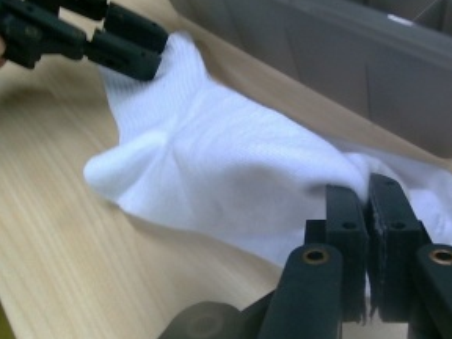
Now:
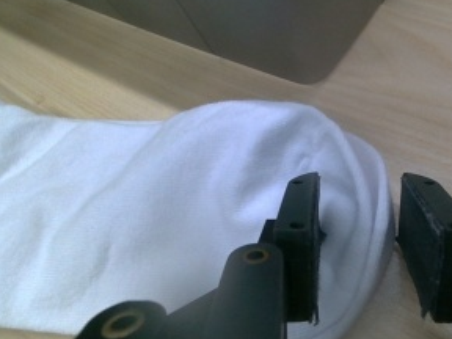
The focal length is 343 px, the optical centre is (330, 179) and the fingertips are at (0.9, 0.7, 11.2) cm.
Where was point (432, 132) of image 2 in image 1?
out of view
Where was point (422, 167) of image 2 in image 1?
out of view
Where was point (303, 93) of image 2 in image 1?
[439, 163]
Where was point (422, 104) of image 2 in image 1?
out of view
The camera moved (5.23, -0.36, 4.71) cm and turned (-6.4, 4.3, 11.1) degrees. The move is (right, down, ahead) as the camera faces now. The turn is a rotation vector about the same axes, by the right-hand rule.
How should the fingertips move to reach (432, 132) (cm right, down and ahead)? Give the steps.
Same point in image 1: out of view, so can't triangulate
Depth by eye ≈ 12.9 cm
Right of the camera = (x − centre x) × depth / focal length = (432 − 330) × 12.9 / 343 = 3.8 cm
Down from the camera = (y − centre y) × depth / focal length = (132 − 179) × 12.9 / 343 = -1.8 cm
From the fingertips = (right, down, depth) − fingertips = (3.8, -1.8, 12.9) − (0.9, 0.7, 11.2) = (2.9, -2.5, 1.7) cm
Is that point where the fingertips would close? no
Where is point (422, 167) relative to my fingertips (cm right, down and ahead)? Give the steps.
Same point in image 1: out of view, so can't triangulate
Depth by eye ≈ 12.4 cm
Right of the camera = (x − centre x) × depth / focal length = (422 − 330) × 12.4 / 343 = 3.3 cm
Down from the camera = (y − centre y) × depth / focal length = (167 − 179) × 12.4 / 343 = -0.4 cm
From the fingertips = (right, down, depth) − fingertips = (3.3, -0.4, 12.4) − (0.9, 0.7, 11.2) = (2.4, -1.1, 1.2) cm
Is that point where the fingertips would close? maybe
